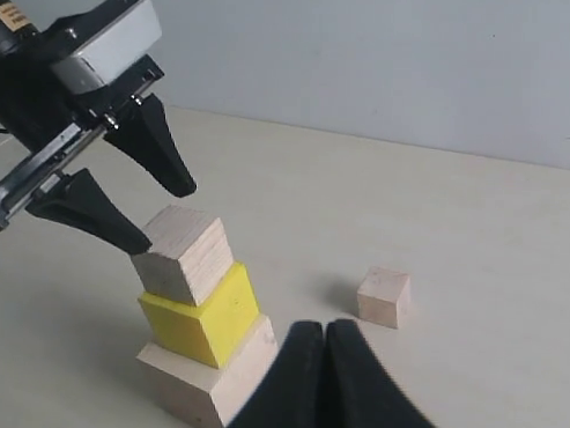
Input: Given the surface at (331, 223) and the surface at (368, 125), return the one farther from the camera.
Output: The surface at (368, 125)
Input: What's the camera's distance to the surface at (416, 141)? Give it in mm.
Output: 750 millimeters
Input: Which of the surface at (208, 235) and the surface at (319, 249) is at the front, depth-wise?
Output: The surface at (208, 235)
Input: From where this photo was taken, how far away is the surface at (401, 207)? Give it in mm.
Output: 657 millimeters
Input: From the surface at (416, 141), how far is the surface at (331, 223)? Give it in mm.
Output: 188 millimeters
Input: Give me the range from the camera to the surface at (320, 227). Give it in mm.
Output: 654 millimeters
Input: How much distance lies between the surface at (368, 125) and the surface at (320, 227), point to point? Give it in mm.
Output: 197 millimeters
